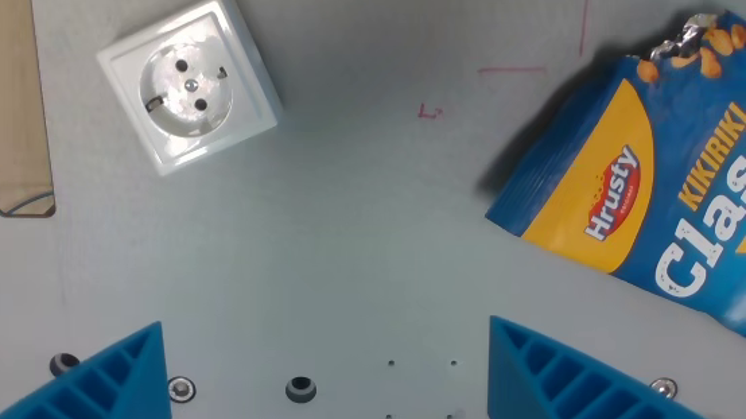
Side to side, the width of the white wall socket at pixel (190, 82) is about 68 mm.
